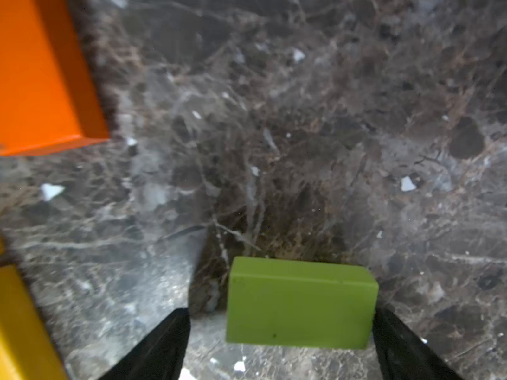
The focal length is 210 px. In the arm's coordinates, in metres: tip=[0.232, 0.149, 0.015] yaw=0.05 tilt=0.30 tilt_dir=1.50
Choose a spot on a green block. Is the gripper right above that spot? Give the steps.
Green block: at (299, 302)
Spot straight below the gripper: (281, 317)
Offset right in the picture ≈ 0.007 m
Offset up in the picture ≈ 0.015 m
Picture right, in the arm's axes = (cos(yaw), sin(yaw)) = (cos(0.05), sin(0.05)) = (0.999, 0.050)
Picture up, in the arm's axes = (-sin(yaw), cos(yaw)) = (-0.050, 0.999)
Move = offset right * picture right + offset up * picture up = 0.007 * (0.999, 0.050) + 0.015 * (-0.050, 0.999) = (0.006, 0.015) m
Target = tip + move = (0.232, 0.149) + (0.006, 0.015) = (0.238, 0.164) m
Distance to move = sqrt(0.006^2 + 0.015^2) = 0.016 m
Lined up (within 0.02 m)? 0.016 < 0.02, so yes
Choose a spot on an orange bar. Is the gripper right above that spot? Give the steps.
Orange bar: at (34, 82)
Spot straight below the gripper: (281, 317)
Offset right in the picture ≈ -0.079 m
Offset up in the picture ≈ 0.087 m
Picture right, in the arm's axes = (cos(yaw), sin(yaw)) = (cos(0.05), sin(0.05)) = (0.999, 0.050)
Picture up, in the arm's axes = (-sin(yaw), cos(yaw)) = (-0.050, 0.999)
Move = offset right * picture right + offset up * picture up = -0.079 * (0.999, 0.050) + 0.087 * (-0.050, 0.999) = (-0.083, 0.083) m
Target = tip + move = (0.232, 0.149) + (-0.083, 0.083) = (0.149, 0.232) m
Distance to move = sqrt((-0.083)^2 + 0.083^2) = 0.117 m
Lined up (within 0.02 m)? 0.117 >= 0.02, so no
